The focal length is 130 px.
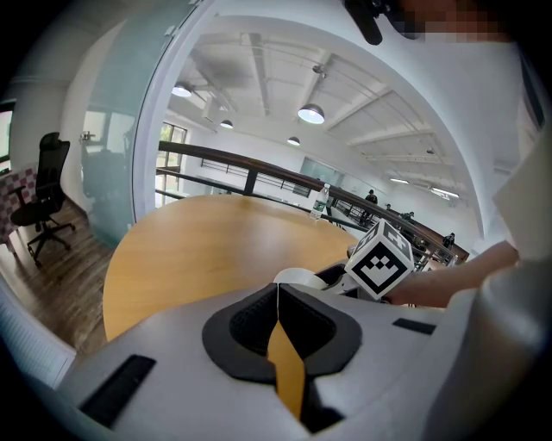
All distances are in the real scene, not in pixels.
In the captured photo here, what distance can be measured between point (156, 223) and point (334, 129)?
7.058 meters

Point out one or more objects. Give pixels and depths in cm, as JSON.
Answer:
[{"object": "plate", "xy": [293, 278], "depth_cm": 26.8}]

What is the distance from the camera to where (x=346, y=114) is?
3.495 meters

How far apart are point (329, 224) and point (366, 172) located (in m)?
7.480

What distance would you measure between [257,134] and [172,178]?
4511 millimetres

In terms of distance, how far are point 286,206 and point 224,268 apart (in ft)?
2.196

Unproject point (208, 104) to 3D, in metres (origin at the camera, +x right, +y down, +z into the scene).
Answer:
(-1.985, -3.321, 2.794)

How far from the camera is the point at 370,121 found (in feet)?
11.020

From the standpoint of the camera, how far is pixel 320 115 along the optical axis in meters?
1.970

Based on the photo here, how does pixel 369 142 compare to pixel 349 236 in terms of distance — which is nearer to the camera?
pixel 349 236

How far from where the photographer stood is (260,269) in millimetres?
288

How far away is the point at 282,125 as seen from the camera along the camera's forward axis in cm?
556.7

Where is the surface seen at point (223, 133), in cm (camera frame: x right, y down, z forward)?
(-270.4, -439.2, 570.2)

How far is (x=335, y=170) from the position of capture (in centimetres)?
616.5

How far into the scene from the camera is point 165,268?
199 millimetres

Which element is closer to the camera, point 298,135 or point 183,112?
point 183,112

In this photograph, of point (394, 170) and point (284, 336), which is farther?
point (394, 170)

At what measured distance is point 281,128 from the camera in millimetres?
5630
